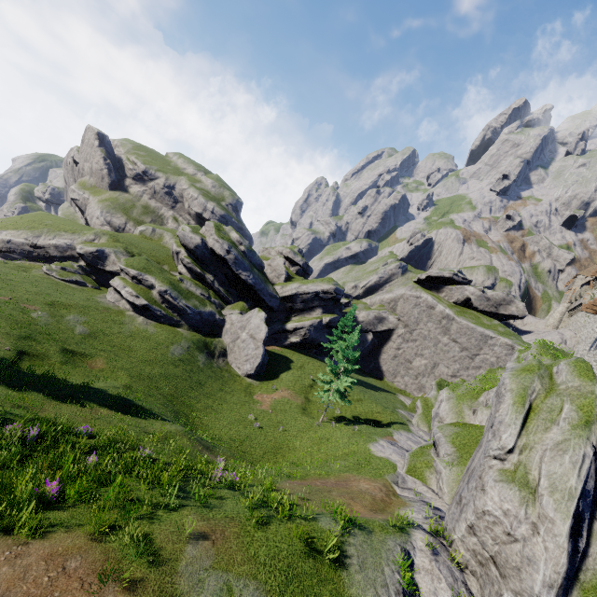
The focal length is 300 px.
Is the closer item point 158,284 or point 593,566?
point 593,566

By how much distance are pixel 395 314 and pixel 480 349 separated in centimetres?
1560

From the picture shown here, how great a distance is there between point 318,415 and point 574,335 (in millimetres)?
42329

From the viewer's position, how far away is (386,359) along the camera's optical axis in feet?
185

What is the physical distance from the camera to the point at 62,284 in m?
36.5

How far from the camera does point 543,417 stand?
40.0 ft

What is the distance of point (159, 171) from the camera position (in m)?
65.9

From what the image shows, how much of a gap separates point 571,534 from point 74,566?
13342 millimetres

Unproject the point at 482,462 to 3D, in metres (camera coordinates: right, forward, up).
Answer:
(7.35, 11.91, -6.53)

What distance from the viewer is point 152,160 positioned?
69.2m

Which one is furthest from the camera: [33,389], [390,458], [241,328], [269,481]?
[241,328]

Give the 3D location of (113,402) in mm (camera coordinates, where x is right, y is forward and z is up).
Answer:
(-12387, 19969, -6958)

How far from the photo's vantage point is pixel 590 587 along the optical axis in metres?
8.83

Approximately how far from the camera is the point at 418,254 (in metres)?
79.8

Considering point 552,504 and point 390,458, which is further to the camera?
point 390,458

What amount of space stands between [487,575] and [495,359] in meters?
39.7

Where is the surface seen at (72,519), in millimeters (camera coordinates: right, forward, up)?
(-5728, 7559, -5586)

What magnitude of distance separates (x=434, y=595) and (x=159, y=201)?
72643 mm

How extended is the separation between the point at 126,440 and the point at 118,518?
348 inches

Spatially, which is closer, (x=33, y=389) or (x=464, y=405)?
(x=33, y=389)

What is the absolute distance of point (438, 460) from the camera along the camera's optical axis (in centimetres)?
1920

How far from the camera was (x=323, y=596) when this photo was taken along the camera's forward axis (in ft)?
26.9

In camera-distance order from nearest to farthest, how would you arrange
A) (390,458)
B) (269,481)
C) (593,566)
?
(593,566) → (269,481) → (390,458)
